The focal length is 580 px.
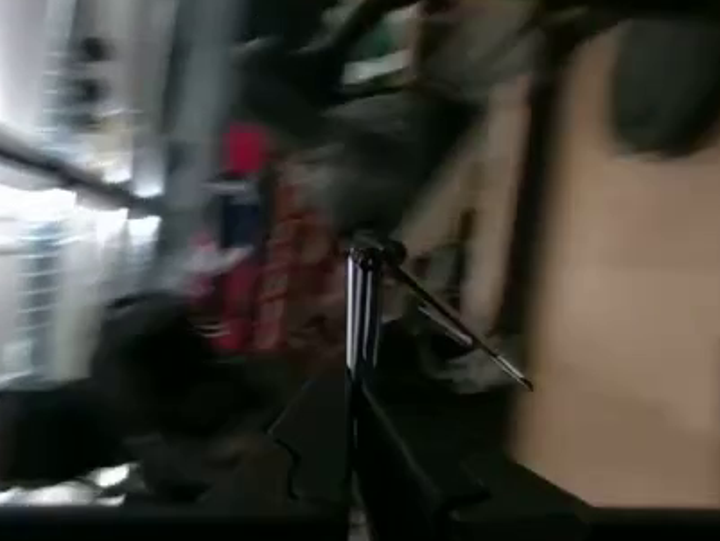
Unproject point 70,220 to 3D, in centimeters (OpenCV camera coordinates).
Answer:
(-188.0, -32.8, 358.6)

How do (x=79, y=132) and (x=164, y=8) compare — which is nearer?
(x=79, y=132)

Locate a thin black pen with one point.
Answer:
[354, 311]

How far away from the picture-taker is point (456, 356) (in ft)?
2.03

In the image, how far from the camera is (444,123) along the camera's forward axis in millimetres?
324

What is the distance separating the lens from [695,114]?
369 millimetres

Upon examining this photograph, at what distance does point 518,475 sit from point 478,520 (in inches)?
0.58

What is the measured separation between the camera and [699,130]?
1.245 ft

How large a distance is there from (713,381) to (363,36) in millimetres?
282

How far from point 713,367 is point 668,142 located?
143mm

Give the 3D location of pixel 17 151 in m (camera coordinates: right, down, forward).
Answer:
(-1.557, -0.541, 2.478)

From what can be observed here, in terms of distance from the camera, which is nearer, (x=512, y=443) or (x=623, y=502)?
(x=623, y=502)

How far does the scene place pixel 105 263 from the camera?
12.358 ft

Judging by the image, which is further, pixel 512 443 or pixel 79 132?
pixel 79 132

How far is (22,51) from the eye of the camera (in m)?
2.78

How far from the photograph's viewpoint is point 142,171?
3991 millimetres

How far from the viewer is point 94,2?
3.51m

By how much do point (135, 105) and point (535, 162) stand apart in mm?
3814
